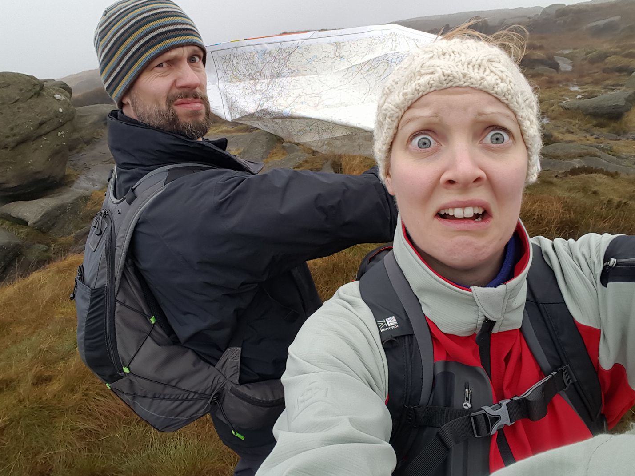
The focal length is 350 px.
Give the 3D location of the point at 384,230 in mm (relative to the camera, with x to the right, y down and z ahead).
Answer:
(290, -32, 1520)

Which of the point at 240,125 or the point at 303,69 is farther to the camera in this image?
the point at 240,125

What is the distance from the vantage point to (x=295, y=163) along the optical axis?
875cm

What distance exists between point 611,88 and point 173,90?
7496mm

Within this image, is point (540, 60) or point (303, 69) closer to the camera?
point (303, 69)

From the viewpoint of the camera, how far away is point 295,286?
1825mm

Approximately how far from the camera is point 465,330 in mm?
1006

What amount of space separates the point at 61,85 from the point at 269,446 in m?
24.4

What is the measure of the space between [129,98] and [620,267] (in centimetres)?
245

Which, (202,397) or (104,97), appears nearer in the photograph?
(202,397)

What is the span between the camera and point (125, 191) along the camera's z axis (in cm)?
171

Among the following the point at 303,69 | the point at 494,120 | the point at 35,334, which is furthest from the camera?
the point at 35,334

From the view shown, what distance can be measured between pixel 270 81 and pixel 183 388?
2574mm

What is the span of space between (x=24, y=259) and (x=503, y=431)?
12938 mm

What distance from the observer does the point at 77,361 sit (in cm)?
378

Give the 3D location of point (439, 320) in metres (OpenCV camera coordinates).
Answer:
(0.36, 0.24, 1.02)

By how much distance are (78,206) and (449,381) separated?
1441 cm

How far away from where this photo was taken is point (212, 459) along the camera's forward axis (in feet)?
8.51

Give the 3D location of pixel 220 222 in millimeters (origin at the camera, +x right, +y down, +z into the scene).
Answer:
(-380, -62, 1367)

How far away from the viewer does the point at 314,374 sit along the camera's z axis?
3.11ft

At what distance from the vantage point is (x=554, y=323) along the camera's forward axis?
106 cm

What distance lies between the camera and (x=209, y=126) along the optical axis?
2241mm

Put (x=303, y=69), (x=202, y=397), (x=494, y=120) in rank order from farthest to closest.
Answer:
1. (x=303, y=69)
2. (x=202, y=397)
3. (x=494, y=120)
